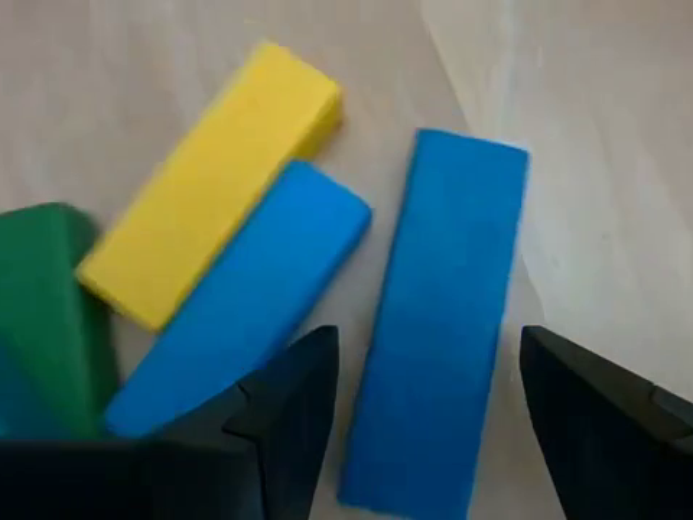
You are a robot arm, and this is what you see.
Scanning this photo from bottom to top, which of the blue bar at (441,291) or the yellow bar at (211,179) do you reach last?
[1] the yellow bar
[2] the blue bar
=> 1
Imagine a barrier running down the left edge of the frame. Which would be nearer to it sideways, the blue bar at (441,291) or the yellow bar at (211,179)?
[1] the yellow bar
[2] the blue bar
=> 1
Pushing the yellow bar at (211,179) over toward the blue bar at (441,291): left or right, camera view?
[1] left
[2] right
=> 2
